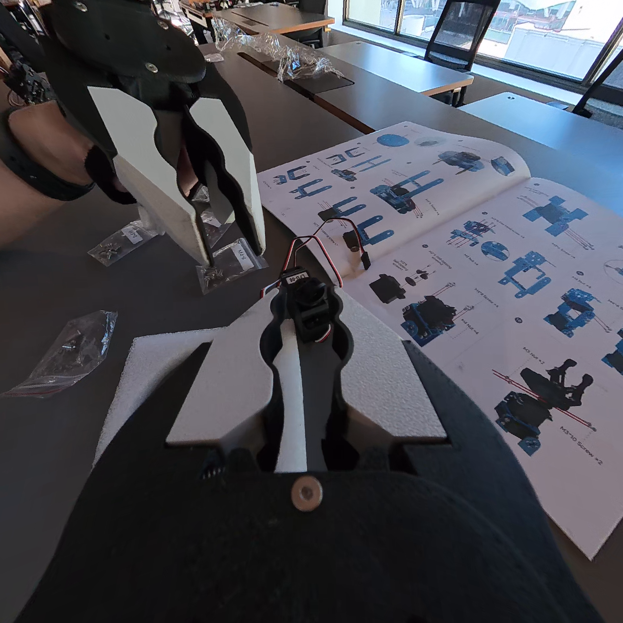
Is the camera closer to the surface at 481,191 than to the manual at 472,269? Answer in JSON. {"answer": false}
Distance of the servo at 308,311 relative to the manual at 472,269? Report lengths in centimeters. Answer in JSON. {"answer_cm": 16.1}
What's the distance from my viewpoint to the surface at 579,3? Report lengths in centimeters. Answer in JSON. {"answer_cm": 209.5}
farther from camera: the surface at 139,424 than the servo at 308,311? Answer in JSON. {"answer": false}
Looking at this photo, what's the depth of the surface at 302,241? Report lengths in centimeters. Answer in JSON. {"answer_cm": 24.7}
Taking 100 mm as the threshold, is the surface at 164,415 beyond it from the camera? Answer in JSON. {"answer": false}
